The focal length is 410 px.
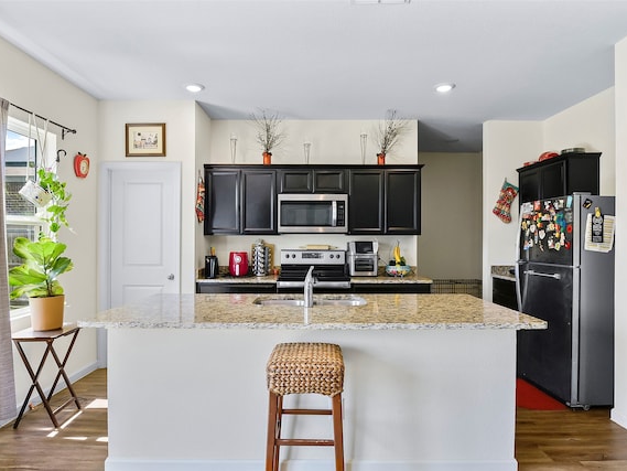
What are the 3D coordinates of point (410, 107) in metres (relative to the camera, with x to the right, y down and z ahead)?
(0.93, -1.23, 3.99)

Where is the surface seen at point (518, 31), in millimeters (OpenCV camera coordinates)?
(1242, -1236, 2525)

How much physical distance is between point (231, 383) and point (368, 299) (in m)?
1.01

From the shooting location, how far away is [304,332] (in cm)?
215

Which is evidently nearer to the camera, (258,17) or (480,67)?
(258,17)

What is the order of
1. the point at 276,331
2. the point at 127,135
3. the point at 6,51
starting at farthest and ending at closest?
the point at 127,135 → the point at 6,51 → the point at 276,331

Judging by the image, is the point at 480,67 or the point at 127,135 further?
the point at 127,135

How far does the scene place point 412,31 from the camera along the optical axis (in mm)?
2529

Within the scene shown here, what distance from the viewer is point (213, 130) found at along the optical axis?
4504mm

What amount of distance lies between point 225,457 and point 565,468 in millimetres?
1850

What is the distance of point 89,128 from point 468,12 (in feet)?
10.6

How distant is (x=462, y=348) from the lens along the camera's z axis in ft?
7.04

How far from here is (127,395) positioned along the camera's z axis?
213 cm

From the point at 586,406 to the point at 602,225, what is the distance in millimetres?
1318

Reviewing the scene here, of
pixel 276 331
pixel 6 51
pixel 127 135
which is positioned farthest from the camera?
pixel 127 135

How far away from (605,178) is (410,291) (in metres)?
1.95

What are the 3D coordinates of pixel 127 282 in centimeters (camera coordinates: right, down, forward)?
(-178, 45, 392)

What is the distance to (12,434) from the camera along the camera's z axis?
259 cm

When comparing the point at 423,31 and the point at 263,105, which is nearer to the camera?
the point at 423,31

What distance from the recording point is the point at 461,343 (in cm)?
214

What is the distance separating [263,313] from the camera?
211cm

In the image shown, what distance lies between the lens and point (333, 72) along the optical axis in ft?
10.3

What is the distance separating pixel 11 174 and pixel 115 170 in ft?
3.56
